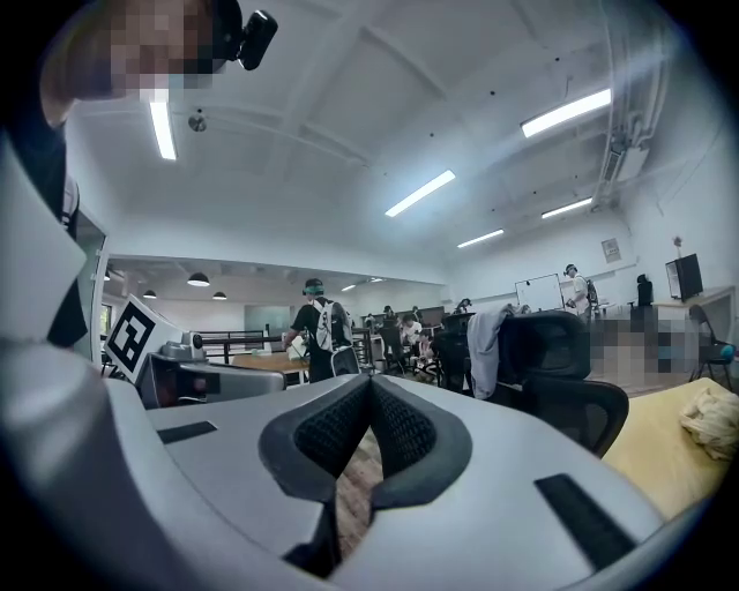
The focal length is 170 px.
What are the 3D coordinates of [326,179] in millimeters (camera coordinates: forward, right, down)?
(2908, -834, -2127)

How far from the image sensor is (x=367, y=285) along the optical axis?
5623mm

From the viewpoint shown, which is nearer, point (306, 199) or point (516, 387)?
point (516, 387)

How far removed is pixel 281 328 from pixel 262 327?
643 mm

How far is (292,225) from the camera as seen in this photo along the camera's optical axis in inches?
139.40

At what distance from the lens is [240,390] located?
123mm

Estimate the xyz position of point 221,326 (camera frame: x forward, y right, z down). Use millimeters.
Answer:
(4643, -4894, 1118)

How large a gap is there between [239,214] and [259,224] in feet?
1.568

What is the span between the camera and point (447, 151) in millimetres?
2352

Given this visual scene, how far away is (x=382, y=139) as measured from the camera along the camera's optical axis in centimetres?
220.4

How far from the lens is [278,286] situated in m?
5.511

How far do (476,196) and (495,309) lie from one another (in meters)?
4.333

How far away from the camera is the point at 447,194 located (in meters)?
3.402

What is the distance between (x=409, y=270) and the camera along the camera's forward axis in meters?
5.352

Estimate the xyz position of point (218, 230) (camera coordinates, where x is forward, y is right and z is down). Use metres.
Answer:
(2.675, -2.968, -1.211)

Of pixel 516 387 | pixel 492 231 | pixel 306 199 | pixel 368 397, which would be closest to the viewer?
pixel 368 397

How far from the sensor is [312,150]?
2.227 meters

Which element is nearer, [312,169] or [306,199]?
[312,169]

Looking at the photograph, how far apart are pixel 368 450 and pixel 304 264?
348.9 centimetres

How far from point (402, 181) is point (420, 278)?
3202 mm

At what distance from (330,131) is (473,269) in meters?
5.503

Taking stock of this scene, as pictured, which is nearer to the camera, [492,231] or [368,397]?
[368,397]

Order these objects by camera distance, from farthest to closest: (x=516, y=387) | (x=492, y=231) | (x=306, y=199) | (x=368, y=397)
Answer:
(x=492, y=231), (x=306, y=199), (x=516, y=387), (x=368, y=397)
